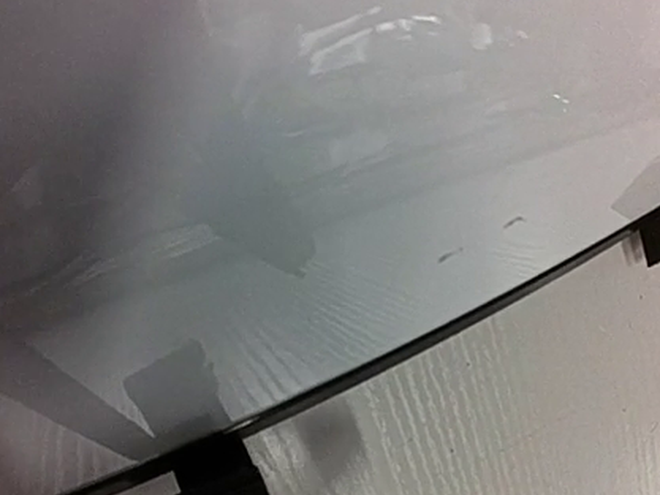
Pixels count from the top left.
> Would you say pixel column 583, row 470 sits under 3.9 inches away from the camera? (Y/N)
N
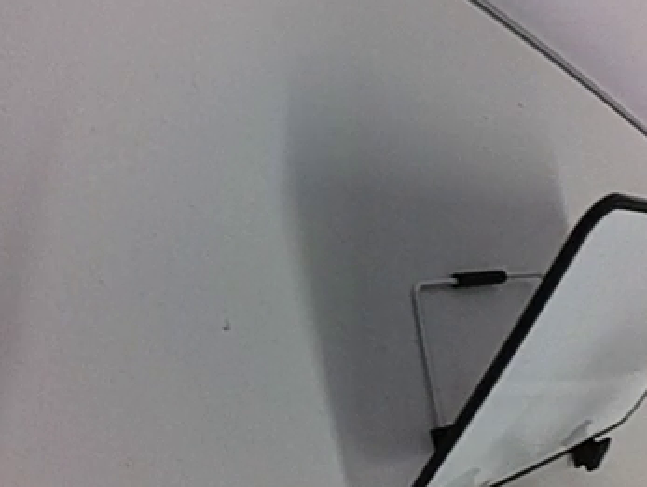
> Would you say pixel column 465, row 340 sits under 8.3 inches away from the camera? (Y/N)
N
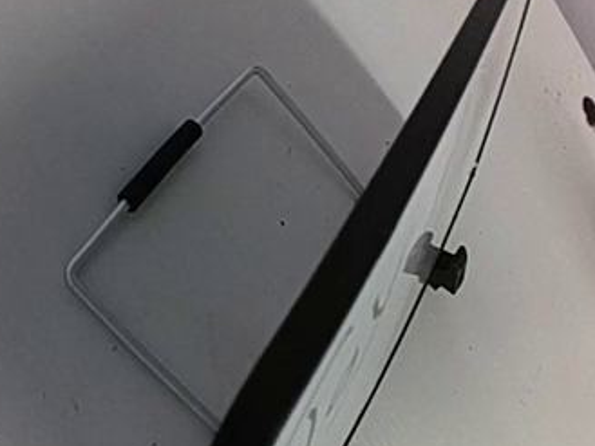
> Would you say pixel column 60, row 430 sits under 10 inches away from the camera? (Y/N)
Y
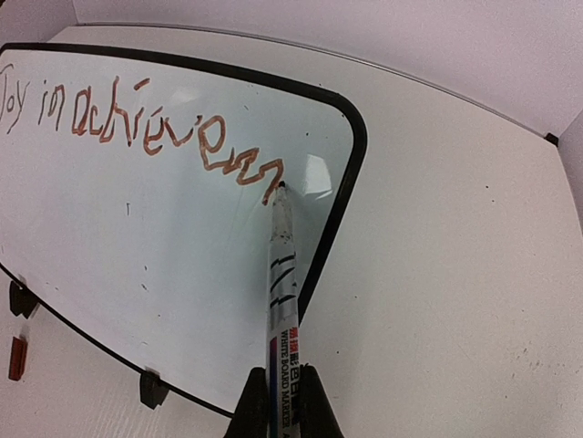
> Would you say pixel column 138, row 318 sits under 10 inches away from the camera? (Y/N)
Y
